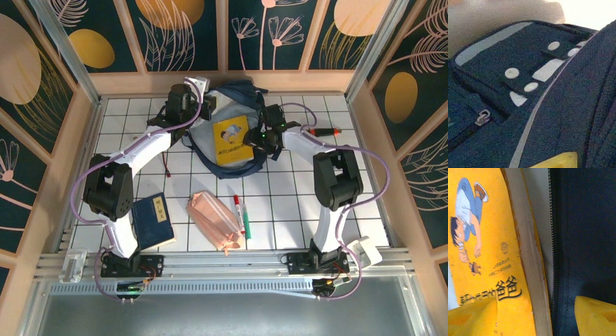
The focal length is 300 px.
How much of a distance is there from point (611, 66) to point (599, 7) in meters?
0.403

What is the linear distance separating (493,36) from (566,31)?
0.314 ft

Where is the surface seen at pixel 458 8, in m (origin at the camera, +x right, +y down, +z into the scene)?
(-0.086, -0.091, 0.366)

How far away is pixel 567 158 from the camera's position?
0.086m

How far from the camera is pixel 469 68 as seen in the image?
36.2cm

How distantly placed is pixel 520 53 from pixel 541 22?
63 mm

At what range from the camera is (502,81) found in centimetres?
33.4

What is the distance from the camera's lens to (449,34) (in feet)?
1.276

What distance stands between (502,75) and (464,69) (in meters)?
0.052

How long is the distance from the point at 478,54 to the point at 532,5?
0.332 ft

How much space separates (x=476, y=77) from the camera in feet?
1.129

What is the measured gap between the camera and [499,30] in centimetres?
40.4

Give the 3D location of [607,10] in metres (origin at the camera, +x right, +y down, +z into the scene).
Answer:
(0.124, -0.123, 0.471)

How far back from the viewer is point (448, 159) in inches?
11.44

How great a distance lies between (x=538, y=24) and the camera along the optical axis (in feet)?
1.312

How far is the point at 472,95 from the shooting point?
0.338 meters

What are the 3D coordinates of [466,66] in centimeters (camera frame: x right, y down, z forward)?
(-7.5, -2.1, 36.4)

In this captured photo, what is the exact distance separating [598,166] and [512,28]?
35.0cm
